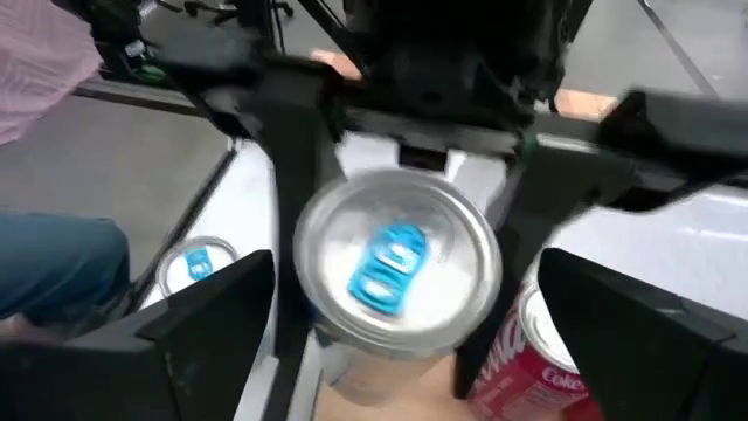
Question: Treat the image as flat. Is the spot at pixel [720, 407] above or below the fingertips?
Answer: below

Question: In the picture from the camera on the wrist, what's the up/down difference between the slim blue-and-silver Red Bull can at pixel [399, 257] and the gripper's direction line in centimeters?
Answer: 1.1 centimetres up

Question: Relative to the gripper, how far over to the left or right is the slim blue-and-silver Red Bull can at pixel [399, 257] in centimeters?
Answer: 0.4 centimetres to the left

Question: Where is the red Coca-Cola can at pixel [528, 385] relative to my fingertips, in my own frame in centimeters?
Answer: 7.4 centimetres to the right, 10.7 centimetres down, 6.4 centimetres forward

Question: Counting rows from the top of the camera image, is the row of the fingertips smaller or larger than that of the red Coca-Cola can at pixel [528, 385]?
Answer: smaller

